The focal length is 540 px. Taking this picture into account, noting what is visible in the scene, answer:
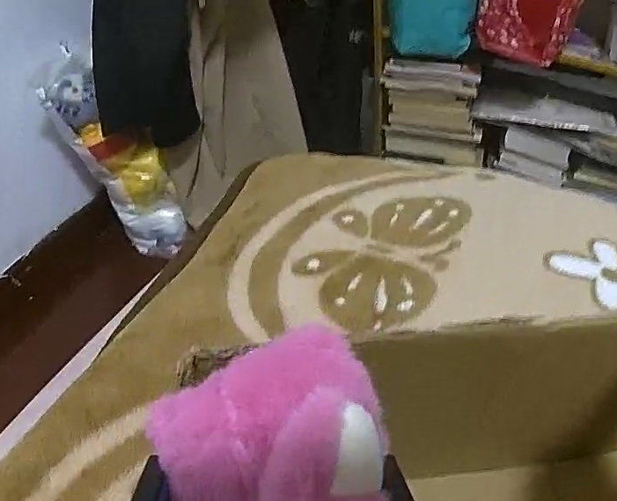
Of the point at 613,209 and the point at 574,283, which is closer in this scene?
the point at 574,283

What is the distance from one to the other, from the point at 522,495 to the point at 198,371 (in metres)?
0.178

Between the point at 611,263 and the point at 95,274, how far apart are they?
109.7 cm

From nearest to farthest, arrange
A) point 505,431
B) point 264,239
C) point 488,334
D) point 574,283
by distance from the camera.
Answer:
point 488,334 < point 505,431 < point 574,283 < point 264,239

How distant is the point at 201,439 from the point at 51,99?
3.318 ft

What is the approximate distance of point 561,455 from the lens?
0.247 meters

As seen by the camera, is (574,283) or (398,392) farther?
(574,283)

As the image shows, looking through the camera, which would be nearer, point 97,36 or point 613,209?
point 613,209

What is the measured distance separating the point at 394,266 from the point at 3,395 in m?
0.852

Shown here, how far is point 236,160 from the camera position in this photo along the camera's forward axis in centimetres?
113.7

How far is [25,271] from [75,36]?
520 mm

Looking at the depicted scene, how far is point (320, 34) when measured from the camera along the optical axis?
1.094 meters

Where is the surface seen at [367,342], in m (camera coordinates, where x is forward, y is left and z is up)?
(0.185, -0.020, -0.031)

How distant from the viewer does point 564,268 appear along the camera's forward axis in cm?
39.5

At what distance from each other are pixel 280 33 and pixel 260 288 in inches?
30.33

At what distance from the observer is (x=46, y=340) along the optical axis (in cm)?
102.3

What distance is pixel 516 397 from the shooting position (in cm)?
21.0

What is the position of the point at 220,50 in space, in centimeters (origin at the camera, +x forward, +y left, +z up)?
(99.9, 16.3, 39.3)

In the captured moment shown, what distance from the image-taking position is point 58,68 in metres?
0.956

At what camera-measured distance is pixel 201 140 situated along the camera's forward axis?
1.072 m

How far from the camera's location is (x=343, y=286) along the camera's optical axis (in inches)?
15.80

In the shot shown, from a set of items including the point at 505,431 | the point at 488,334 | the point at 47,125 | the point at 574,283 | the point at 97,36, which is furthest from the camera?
the point at 47,125

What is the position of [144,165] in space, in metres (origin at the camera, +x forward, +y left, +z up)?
(1.054, 0.325, 0.176)
